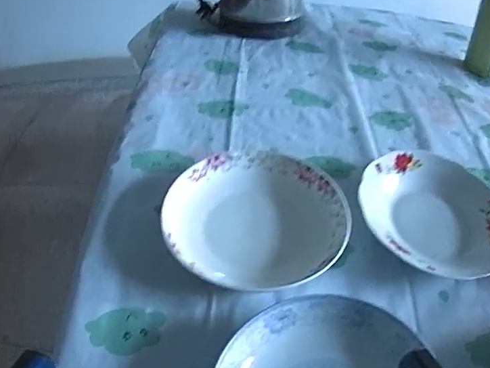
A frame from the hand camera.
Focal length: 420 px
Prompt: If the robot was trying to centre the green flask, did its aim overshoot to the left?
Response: Yes.

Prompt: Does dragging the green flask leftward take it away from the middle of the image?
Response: No.

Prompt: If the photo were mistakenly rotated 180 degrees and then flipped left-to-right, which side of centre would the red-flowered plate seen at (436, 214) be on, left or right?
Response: Right.

